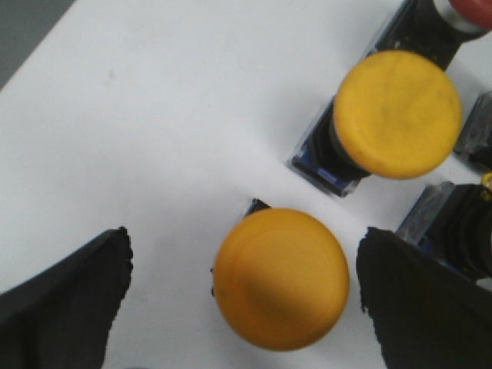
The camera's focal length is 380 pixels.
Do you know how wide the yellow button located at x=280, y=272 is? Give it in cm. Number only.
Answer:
3.7
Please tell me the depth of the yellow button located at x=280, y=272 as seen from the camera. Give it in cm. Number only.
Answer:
10.4
